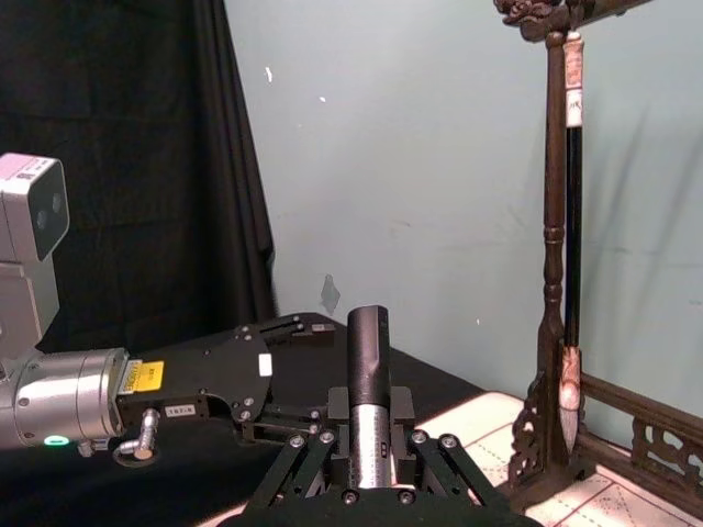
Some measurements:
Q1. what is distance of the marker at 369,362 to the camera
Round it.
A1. 16cm.

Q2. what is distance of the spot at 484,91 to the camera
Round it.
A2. 43cm.

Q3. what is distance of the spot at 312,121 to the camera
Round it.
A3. 71cm.

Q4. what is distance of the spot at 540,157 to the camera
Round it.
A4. 40cm.

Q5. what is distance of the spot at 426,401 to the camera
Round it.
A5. 48cm.

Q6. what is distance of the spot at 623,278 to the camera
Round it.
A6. 35cm.

